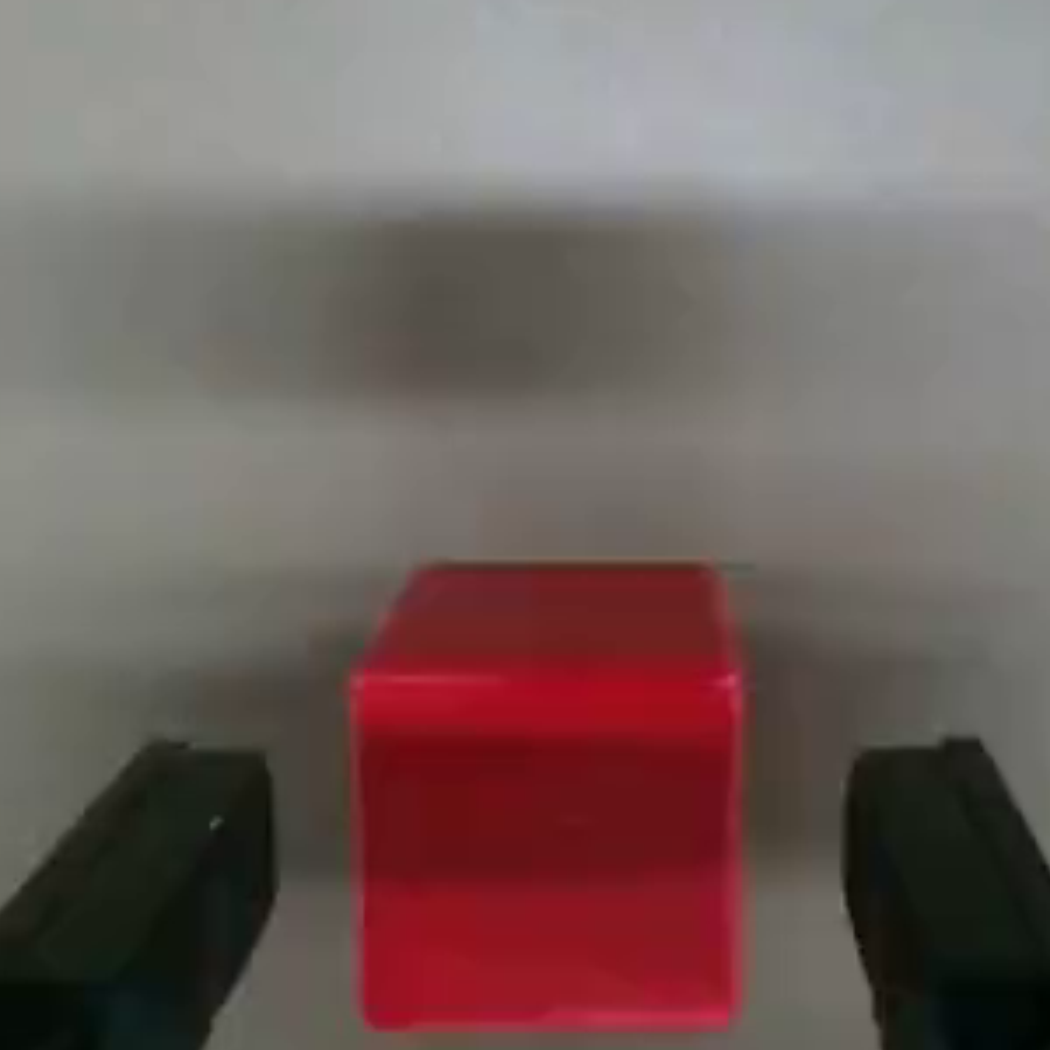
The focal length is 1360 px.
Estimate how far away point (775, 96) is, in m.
0.210
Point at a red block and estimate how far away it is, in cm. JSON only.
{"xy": [544, 796], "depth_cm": 17.0}
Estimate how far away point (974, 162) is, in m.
0.213
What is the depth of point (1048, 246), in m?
0.215
